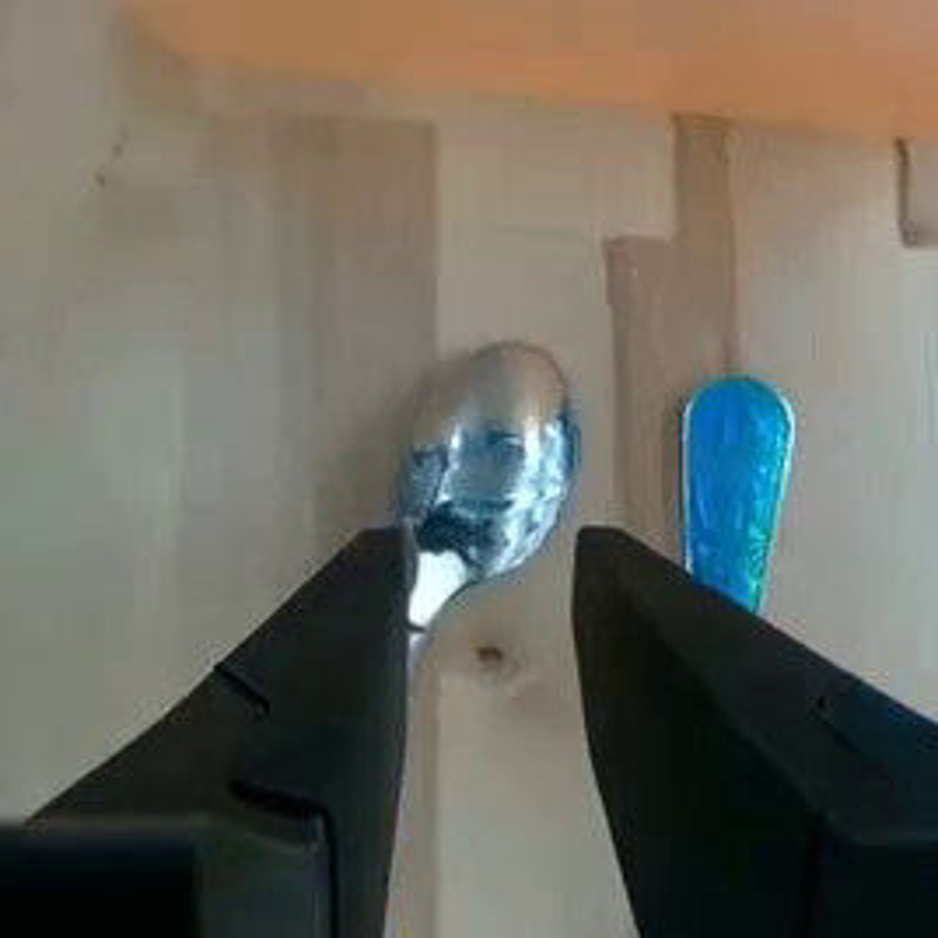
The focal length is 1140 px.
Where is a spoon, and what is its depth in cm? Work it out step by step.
Position in the image: (488, 477)
Edges: (400, 502), (565, 502)
Size in pixels = 565 - 400 = 165 px
True size ~ 2.8 cm
Distance = focal length * true size / size in pixels = 1140 * 2.8 / 165 = 19.3 cm
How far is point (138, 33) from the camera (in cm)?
20.0
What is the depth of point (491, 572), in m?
0.193
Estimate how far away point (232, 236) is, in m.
0.198
